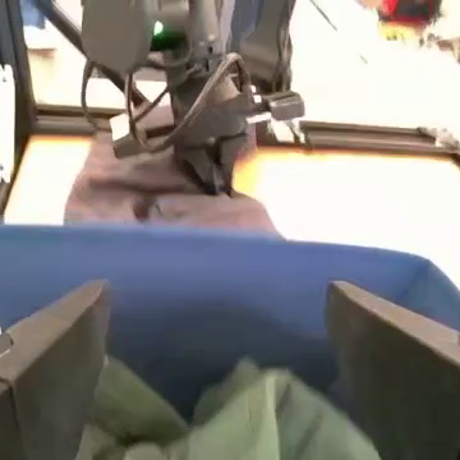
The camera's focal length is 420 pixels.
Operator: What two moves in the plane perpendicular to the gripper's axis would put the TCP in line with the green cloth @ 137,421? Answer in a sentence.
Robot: Aligning the claw with the green cloth @ 137,421 in the tool frame takes 0.032 meters left and 0.094 meters down.
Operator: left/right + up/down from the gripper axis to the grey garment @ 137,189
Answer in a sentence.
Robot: It's 0.066 meters left and 0.072 meters down in the gripper's frame.
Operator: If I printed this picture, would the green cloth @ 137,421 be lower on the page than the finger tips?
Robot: Yes.
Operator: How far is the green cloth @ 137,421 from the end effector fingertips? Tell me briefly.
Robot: 0.113 meters away.
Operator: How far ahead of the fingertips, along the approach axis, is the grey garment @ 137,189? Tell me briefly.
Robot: Close to 0.383 meters.
